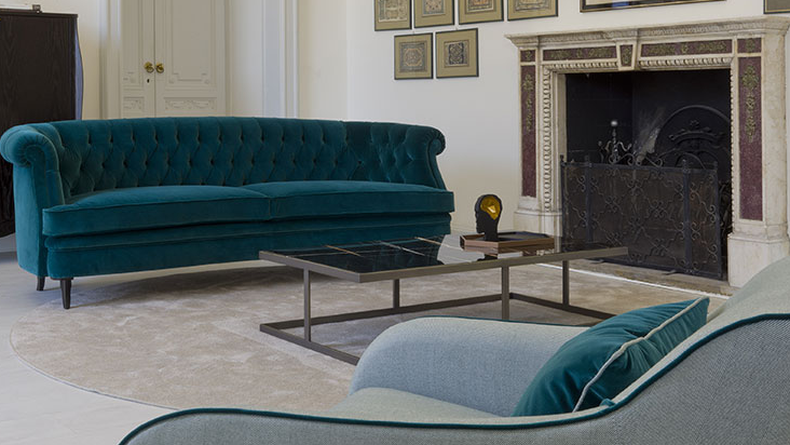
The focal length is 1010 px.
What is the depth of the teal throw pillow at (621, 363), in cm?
127.2
